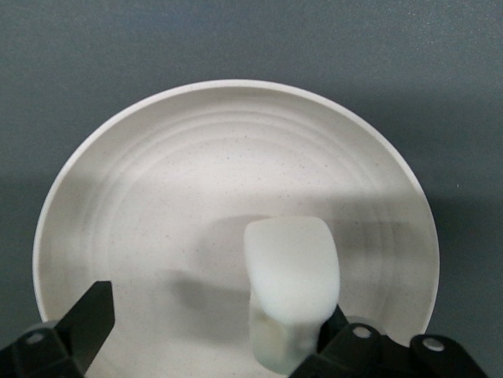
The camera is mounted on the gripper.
### What distance along the pointing axis separates the jaws from the plate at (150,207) (inches)?
approximately 0.6 inches

### Left or right of the gripper: the plate?
left

### From what the wrist cam shows, up or down to be dead-on the plate?
up

